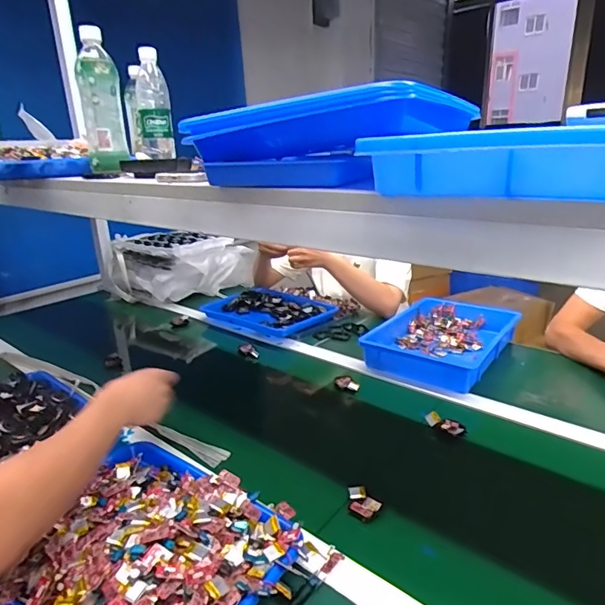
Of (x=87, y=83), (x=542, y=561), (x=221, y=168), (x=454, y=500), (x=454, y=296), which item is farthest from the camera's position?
(x=454, y=296)

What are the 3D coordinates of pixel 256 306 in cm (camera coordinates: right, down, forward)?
(-12.5, 1.1, 125.7)

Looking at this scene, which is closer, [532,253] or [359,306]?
[532,253]

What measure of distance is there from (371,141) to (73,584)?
19.50 inches

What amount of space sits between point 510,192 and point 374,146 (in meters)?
0.099

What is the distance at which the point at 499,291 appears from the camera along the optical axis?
8.355ft

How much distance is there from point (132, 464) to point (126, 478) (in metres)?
0.033

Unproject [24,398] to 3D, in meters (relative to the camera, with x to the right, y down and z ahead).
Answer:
(-0.487, 0.167, 0.802)

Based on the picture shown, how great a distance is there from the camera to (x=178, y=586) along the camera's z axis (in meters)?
0.439

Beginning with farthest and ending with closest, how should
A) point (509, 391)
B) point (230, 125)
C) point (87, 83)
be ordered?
1. point (509, 391)
2. point (87, 83)
3. point (230, 125)

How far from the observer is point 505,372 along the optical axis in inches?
38.00

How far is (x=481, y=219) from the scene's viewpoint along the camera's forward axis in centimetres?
32.4

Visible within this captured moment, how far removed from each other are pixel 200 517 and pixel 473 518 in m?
0.972

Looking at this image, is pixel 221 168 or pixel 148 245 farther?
pixel 148 245

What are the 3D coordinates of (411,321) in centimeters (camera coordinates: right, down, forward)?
(26.1, 4.5, 109.9)

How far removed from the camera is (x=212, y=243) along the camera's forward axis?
1.402 metres

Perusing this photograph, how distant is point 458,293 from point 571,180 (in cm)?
246.8

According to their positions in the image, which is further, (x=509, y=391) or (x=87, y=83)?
(x=509, y=391)

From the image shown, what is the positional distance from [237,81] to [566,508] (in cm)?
210.3

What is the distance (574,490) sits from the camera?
42.62 inches

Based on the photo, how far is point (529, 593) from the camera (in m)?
0.494

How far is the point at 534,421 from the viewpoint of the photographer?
76.6cm

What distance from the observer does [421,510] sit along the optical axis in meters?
1.309
